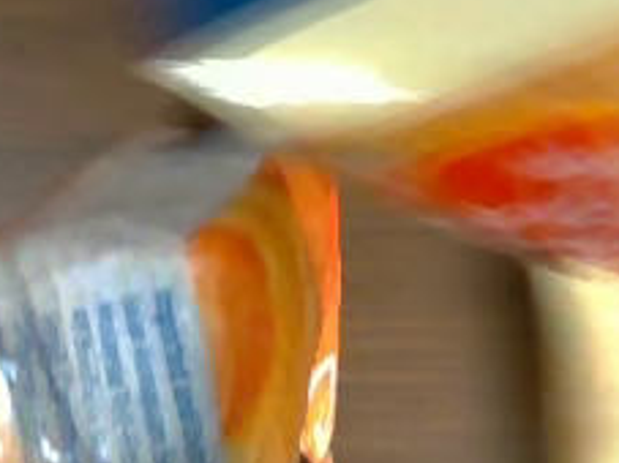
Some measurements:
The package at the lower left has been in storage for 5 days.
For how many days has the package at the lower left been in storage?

5 days.

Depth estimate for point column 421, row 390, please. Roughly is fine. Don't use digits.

Thirteen centimetres

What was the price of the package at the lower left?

The photo does not show its price.

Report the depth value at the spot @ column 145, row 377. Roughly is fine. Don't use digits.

Six centimetres

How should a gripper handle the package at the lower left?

It should grasp the package gently but securely, so as not to crush or tear it.

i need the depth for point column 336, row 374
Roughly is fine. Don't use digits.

Thirteen centimetres

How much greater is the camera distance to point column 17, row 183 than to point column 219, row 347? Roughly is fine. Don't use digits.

Six centimetres

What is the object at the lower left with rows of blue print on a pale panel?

It appears to be a packaged product with printed text on one side.

